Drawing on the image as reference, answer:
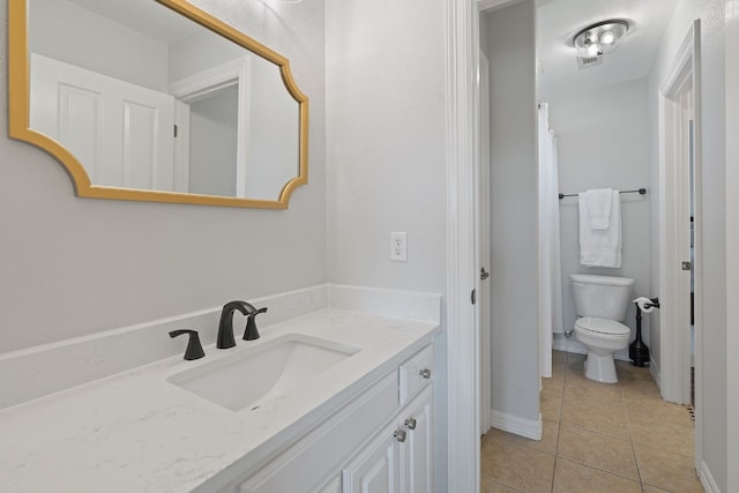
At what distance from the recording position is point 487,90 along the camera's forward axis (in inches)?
80.6

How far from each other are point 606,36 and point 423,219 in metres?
2.18

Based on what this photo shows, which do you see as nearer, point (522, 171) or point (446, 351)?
point (446, 351)

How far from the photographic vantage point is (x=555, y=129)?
11.2ft

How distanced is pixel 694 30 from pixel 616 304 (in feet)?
6.74

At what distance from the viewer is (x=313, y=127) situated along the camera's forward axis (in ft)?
4.96

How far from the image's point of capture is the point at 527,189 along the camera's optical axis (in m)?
1.97

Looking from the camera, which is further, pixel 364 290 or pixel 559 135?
pixel 559 135

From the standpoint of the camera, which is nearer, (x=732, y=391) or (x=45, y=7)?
(x=45, y=7)

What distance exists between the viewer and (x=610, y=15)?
7.23 ft

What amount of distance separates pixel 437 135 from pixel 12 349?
1.33 m

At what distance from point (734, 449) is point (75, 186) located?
2169 mm

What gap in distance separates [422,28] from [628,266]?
296 centimetres

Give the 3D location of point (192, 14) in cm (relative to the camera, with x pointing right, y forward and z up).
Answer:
(-54, 105, 71)

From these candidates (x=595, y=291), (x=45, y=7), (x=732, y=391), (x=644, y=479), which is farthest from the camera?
(x=595, y=291)

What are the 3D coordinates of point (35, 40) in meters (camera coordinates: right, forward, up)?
(-0.75, 0.77, 0.46)

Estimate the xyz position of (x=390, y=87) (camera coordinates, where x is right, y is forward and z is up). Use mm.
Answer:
(87, 1402, 650)

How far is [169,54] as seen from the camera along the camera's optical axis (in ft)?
3.30

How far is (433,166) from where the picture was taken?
4.32 feet

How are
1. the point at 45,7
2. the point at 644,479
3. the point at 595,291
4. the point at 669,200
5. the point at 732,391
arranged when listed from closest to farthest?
the point at 45,7 < the point at 732,391 < the point at 644,479 < the point at 669,200 < the point at 595,291

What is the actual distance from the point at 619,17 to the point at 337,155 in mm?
2172

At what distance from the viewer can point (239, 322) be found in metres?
1.18

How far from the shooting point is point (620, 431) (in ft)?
6.51
